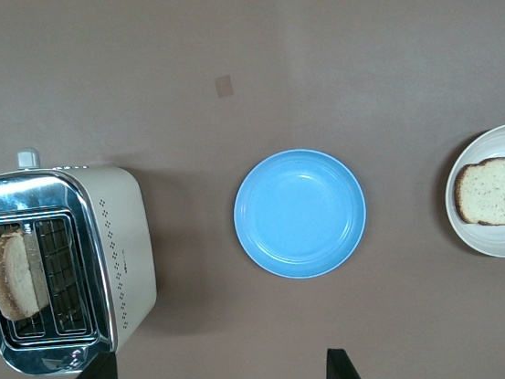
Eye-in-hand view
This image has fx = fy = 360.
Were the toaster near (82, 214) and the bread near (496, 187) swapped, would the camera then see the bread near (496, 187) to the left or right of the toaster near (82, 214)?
Left
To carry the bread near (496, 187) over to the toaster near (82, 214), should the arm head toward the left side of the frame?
Yes
